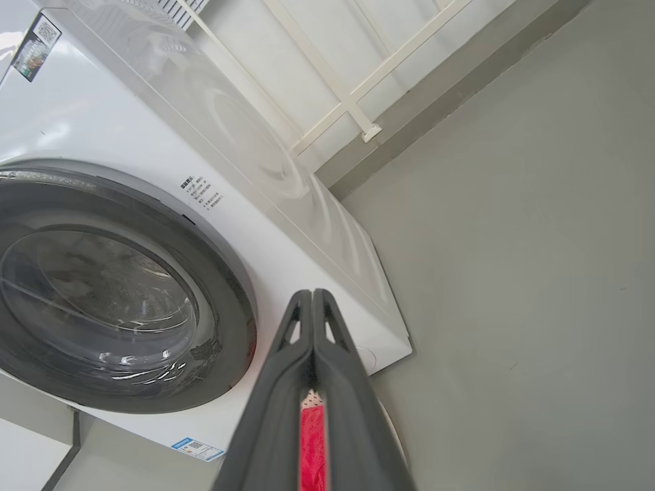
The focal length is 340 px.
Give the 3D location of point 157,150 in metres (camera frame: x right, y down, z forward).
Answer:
(-0.199, -0.111, 0.384)

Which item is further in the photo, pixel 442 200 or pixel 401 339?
pixel 442 200

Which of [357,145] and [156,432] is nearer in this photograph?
[156,432]

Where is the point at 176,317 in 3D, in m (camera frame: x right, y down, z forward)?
(-0.270, 0.128, 0.568)

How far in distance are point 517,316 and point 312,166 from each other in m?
1.094

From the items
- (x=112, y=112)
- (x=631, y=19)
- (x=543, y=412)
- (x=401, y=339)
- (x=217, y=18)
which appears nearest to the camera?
(x=112, y=112)

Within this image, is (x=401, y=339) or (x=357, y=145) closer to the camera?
(x=401, y=339)

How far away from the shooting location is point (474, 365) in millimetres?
550

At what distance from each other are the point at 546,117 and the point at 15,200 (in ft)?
3.484

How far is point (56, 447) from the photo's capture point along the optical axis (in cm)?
146.0

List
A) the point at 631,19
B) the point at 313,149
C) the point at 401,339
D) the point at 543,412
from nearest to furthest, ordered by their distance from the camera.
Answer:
the point at 543,412 < the point at 401,339 < the point at 631,19 < the point at 313,149

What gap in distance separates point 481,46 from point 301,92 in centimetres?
63.5

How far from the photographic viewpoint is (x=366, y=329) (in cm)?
56.9

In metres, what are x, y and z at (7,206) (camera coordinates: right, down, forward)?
(-0.394, -0.050, 0.377)

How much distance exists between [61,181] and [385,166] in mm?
1057

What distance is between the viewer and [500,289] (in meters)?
0.620

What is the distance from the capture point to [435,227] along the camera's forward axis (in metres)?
0.858

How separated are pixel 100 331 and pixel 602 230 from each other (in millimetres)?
891

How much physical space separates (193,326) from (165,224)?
236 millimetres

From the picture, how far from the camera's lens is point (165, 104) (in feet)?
1.305

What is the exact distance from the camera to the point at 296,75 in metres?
1.285

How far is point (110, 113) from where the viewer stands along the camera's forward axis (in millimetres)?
359

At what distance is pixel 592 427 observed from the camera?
40.0cm
